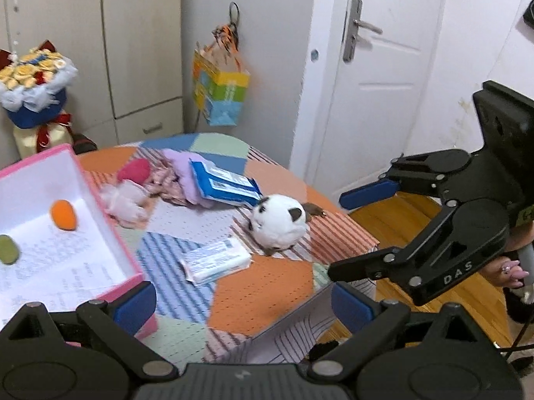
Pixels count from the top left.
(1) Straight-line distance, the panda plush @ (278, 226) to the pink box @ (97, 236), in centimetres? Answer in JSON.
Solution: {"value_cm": 25.7}
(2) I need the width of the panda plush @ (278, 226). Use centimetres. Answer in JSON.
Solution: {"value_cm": 7.7}
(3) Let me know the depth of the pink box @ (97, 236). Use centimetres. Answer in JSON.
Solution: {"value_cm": 38.3}
